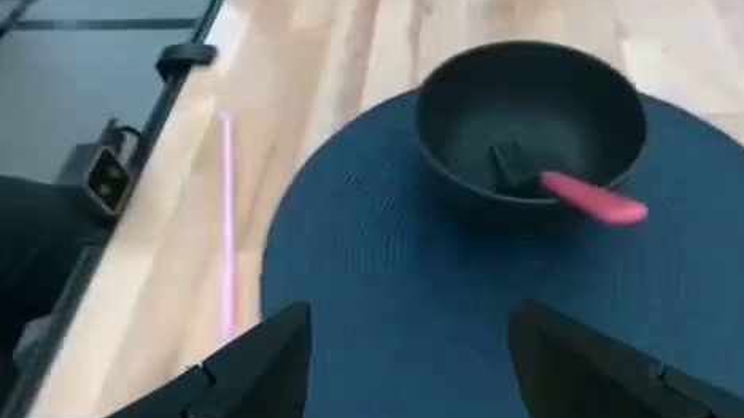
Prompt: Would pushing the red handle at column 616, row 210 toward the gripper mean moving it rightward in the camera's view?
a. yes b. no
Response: b

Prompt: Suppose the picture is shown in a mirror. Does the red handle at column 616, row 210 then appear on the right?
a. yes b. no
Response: b

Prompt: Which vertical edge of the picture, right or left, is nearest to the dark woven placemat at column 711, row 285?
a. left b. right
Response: b

